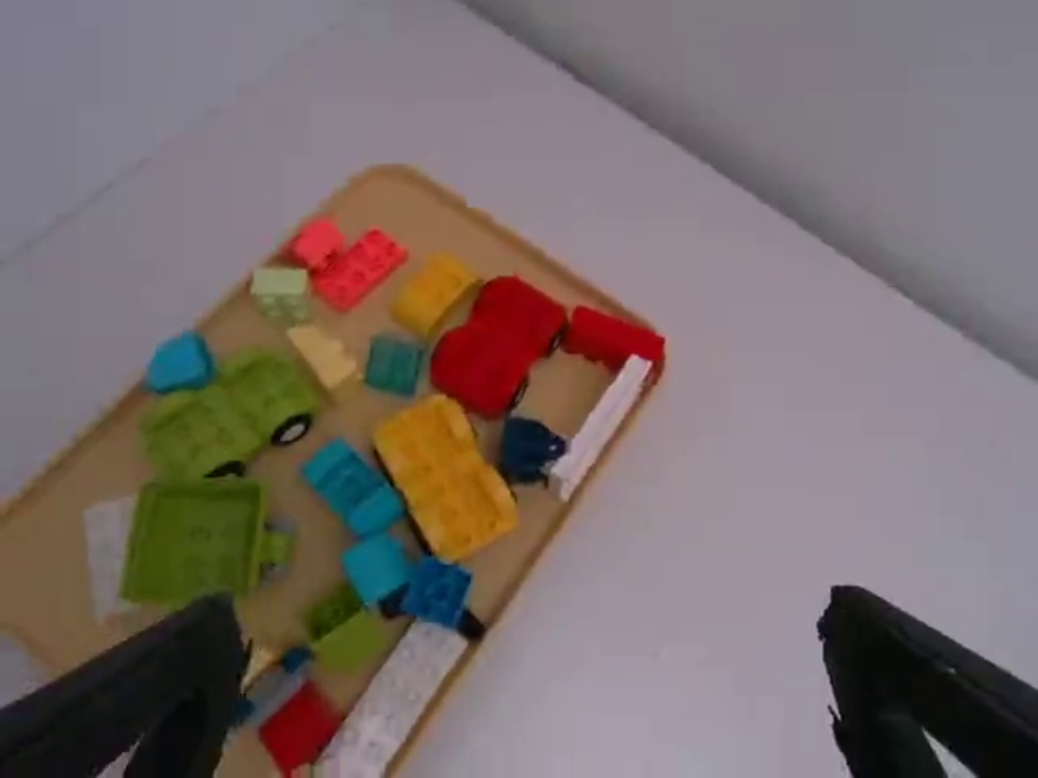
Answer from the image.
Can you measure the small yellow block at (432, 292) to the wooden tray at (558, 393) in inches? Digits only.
4.3
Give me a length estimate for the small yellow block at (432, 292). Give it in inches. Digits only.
2.4
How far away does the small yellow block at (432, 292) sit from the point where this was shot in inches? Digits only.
16.8
